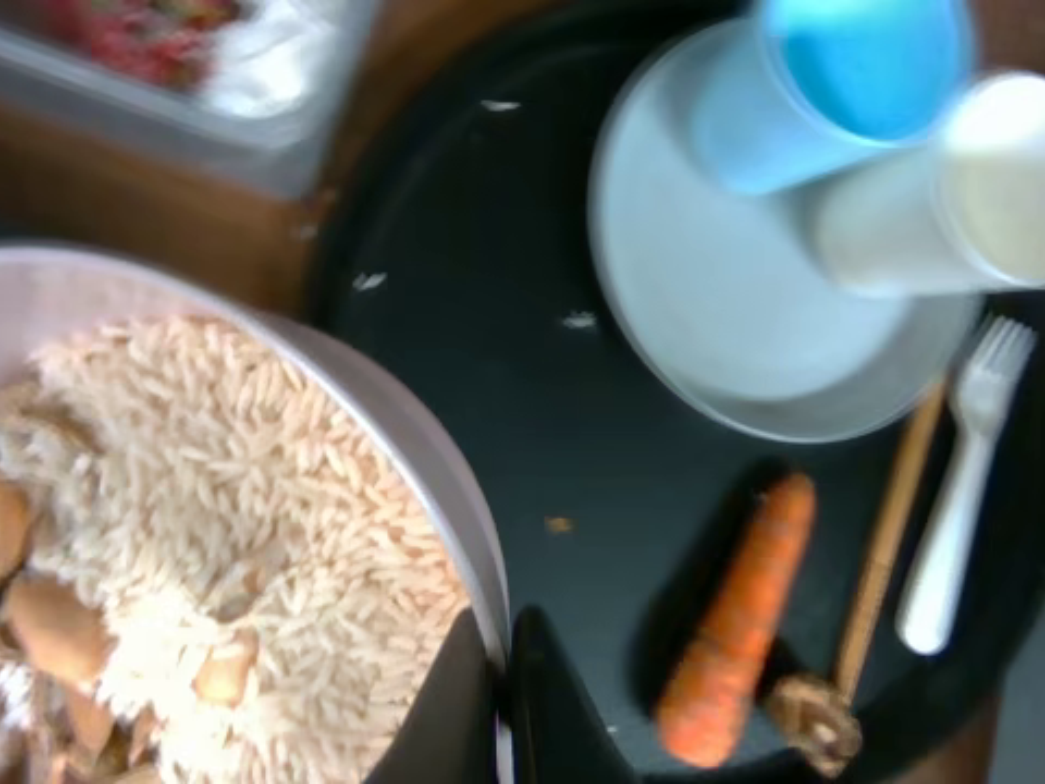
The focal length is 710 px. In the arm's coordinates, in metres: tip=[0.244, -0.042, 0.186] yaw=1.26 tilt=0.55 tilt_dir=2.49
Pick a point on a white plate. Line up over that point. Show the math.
White plate: pixel (802, 360)
Going straight down, the gripper lands at: (408, 506)
Error right in the image ≈ 0.177 m
Error up in the image ≈ 0.066 m
Image right, in the arm's axes = (cos(yaw), sin(yaw)) = (cos(1.26), sin(1.26)) = (0.306, 0.952)
Image up, in the arm's axes = (-sin(yaw), cos(yaw)) = (-0.952, 0.306)
Move = error right × image right + error up × image up = 0.177 × (0.306, 0.952) + 0.066 × (-0.952, 0.306) = (-0.009, 0.189) m
Target = tip + move = (0.244, -0.042) + (-0.009, 0.189) = (0.235, 0.147) m
Length of the move = √((-0.009)² + 0.189²) = 0.189 m
Lined up before the move (within 0.02 m)? 0.189 ≥ 0.02, so no
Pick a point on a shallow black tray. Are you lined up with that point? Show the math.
Shallow black tray: pixel (458, 221)
Going straight down, the gripper lands at: (408, 506)
Error right in the image ≈ 0.018 m
Error up in the image ≈ 0.118 m
Image right, in the arm's axes = (cos(yaw), sin(yaw)) = (cos(1.26), sin(1.26)) = (0.306, 0.952)
Image up, in the arm's axes = (-sin(yaw), cos(yaw)) = (-0.952, 0.306)
Move = error right × image right + error up × image up = 0.018 × (0.306, 0.952) + 0.118 × (-0.952, 0.306) = (-0.107, 0.053) m
Target = tip + move = (0.244, -0.042) + (-0.107, 0.053) = (0.137, 0.011) m
Length of the move = √((-0.107)² + 0.053²) = 0.119 m
Lined up (within 0.02 m)? 0.119 ≥ 0.02, so no
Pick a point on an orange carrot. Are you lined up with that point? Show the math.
Orange carrot: pixel (706, 706)
Going straight down, the gripper lands at: (408, 506)
Error right in the image ≈ 0.121 m
Error up in the image ≈ -0.079 m
Image right, in the arm's axes = (cos(yaw), sin(yaw)) = (cos(1.26), sin(1.26)) = (0.306, 0.952)
Image up, in the arm's axes = (-sin(yaw), cos(yaw)) = (-0.952, 0.306)
Move = error right × image right + error up × image up = 0.121 × (0.306, 0.952) + (-0.079) × (-0.952, 0.306) = (0.112, 0.091) m
Target = tip + move = (0.244, -0.042) + (0.112, 0.091) = (0.356, 0.049) m
Length of the move = √(0.112² + 0.091²) = 0.144 m
Lined up (within 0.02 m)? 0.144 ≥ 0.02, so no
